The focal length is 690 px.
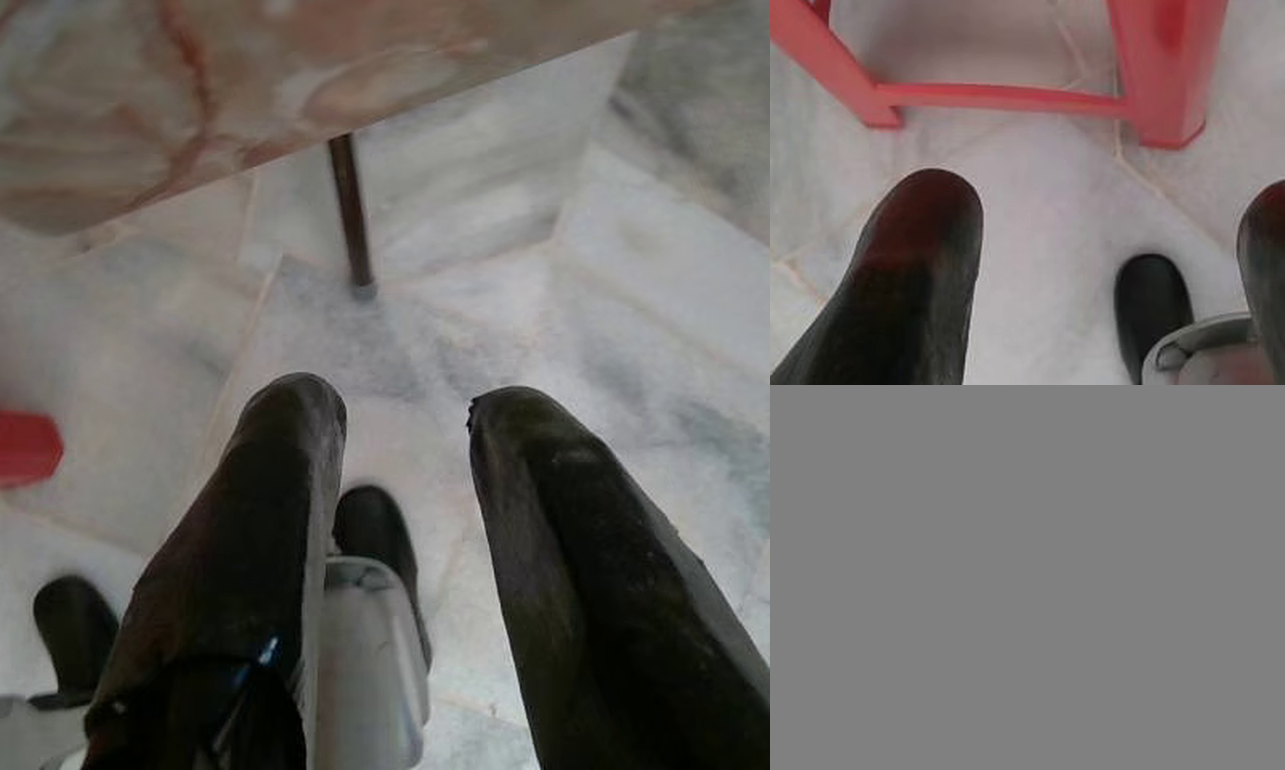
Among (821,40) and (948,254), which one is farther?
(821,40)

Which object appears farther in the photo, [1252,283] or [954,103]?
[954,103]

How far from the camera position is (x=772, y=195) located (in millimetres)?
688

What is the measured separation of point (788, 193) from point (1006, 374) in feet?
0.915

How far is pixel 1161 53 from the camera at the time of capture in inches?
14.53

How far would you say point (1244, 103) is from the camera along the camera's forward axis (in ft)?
2.078

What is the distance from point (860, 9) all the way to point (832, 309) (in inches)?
25.90

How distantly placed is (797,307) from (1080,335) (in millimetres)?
279

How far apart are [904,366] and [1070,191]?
1.930 feet

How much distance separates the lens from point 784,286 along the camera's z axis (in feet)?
2.239

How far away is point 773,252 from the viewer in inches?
26.98

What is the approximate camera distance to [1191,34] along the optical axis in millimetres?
361

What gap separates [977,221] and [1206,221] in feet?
1.819

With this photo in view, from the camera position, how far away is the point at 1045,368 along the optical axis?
0.645 m

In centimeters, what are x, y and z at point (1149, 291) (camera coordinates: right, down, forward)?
(10.8, 8.9, 60.3)

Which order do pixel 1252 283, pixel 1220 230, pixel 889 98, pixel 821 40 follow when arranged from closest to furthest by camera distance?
pixel 1252 283, pixel 821 40, pixel 889 98, pixel 1220 230

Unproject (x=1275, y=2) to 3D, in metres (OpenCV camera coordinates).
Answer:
(0.236, -0.181, 0.636)

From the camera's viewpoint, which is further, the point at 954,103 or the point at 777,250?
the point at 777,250

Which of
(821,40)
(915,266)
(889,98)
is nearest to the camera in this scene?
(915,266)

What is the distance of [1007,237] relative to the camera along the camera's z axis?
2.149 feet

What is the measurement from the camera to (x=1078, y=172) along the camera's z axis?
648 mm

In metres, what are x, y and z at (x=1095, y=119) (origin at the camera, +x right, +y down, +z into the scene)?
(0.064, -0.069, 0.648)

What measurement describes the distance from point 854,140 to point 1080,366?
309 mm
